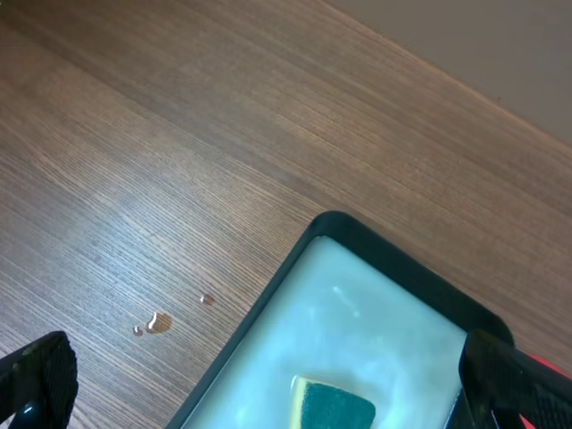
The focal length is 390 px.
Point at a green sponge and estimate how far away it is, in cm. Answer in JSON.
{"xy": [328, 409], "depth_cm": 26.9}
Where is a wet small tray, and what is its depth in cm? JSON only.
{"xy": [359, 322], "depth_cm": 32.5}
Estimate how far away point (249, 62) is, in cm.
43.3
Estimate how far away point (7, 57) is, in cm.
38.7
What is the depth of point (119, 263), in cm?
31.9
